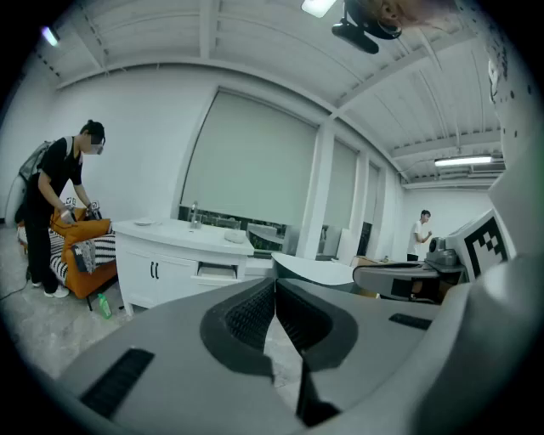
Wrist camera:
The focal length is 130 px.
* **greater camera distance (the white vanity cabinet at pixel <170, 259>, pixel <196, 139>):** pixel <196, 139>
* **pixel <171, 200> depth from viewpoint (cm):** 102
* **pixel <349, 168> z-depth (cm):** 205
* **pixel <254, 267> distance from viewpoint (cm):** 138
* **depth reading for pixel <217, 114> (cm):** 124
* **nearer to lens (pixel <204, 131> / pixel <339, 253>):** pixel <204, 131>
